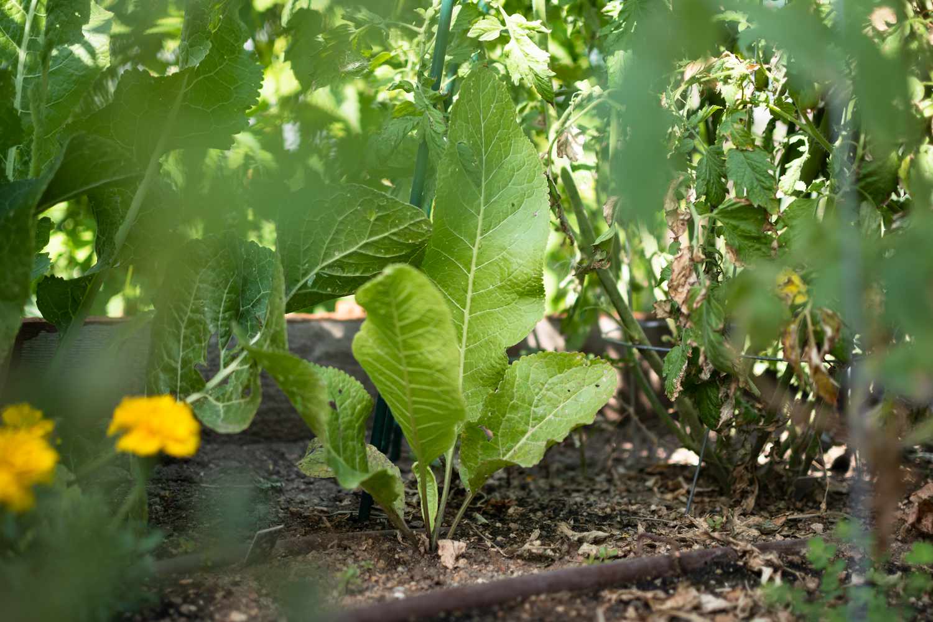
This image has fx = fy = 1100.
If I drew a straight line from the broad green leaf at (x=487, y=233) to the leaf midrib at (x=474, y=242), how long would it be (centimeters)? 1.5 cm
Find the depth of the leaf midrib at (x=474, y=242). (in centimeters) 104.1 cm
closer to camera: the plant stalk at (x=622, y=304) or the horseradish plant at (x=456, y=332)? The horseradish plant
How far away from the viewer does the broad green leaf at (x=487, y=233) sit (centimeters)? 104.2 cm
Estimate the true distance between the plant stalk at (x=622, y=304) and the horseradish plant at (x=456, y=332). (in centimeters) 24.1 cm
